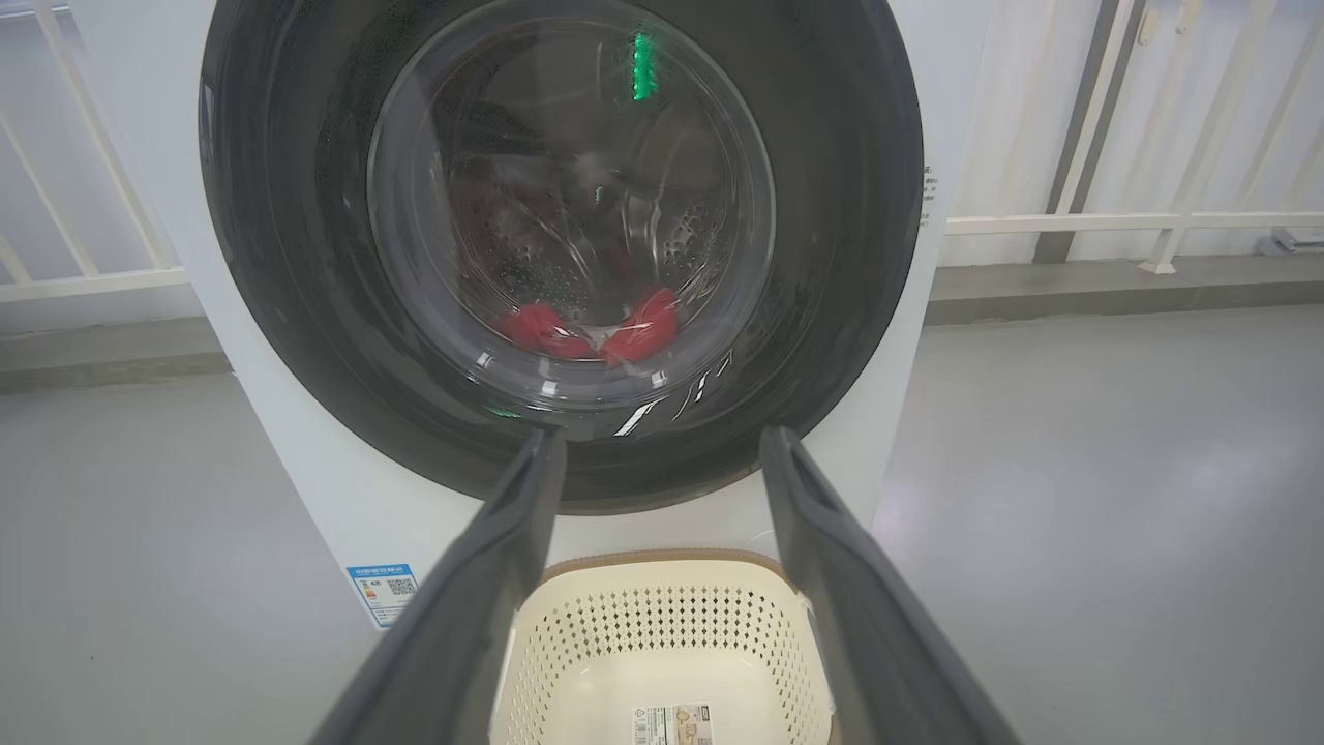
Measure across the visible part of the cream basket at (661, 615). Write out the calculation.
Real span ≈ 16.9 cm
Endpoints: (661, 552), (661, 706)
Span in pixels = 706 - 552 = 154 px
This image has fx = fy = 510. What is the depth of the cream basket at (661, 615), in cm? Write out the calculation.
Distance from the camera = focal length × real span / span in pixels = 510 × 16.9 / 154 = 56.0 cm
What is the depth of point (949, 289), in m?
1.296
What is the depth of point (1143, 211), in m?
1.335
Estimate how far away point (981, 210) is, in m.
1.343
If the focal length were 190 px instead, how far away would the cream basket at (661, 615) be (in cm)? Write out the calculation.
Distance from the camera = focal length × real span / span in pixels = 190 × 16.9 / 154 = 20.9 cm
